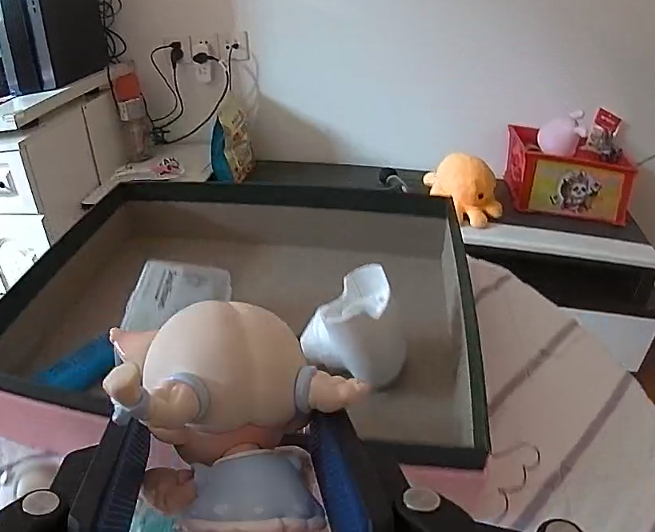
**Question:** Could you estimate how far the spot at pixel <598, 354> is from the camera?
**Answer:** 0.303 metres.

**Question:** Does the gap between the lens and the light blue dress seen at <251, 490> exceed 0.2 metres? (Y/N)
**Answer:** N.

**Question:** Between the bed seen at <596, 403> and the spot at pixel <419, 531>, which is at greater depth?
**Answer:** The bed seen at <596, 403>.

**Question:** How far apart are the bed seen at <596, 403> and the light blue dress seen at <251, 490> in real space, point to point?
**Answer:** 0.249 metres.

